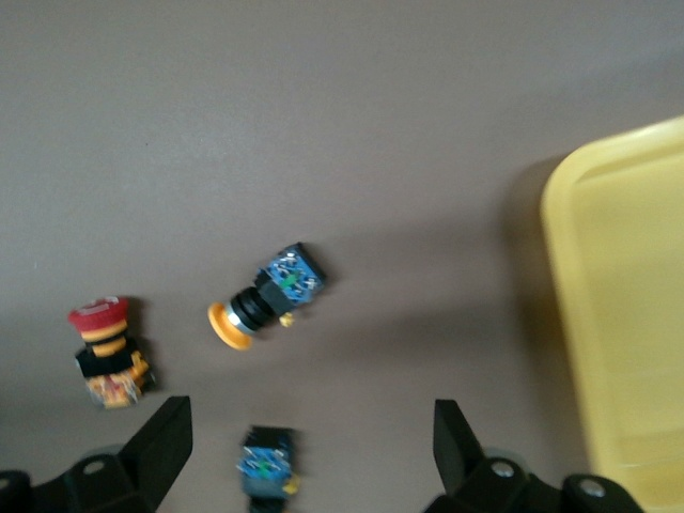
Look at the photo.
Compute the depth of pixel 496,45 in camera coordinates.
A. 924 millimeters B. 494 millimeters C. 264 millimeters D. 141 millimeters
C
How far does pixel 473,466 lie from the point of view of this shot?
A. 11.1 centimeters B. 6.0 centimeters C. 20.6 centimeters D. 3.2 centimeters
A
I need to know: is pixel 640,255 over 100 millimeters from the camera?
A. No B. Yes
B
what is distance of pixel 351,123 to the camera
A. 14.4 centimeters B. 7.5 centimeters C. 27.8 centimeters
C
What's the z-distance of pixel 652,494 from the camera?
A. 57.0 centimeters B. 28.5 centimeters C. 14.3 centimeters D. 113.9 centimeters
B
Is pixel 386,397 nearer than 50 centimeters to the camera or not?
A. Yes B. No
A
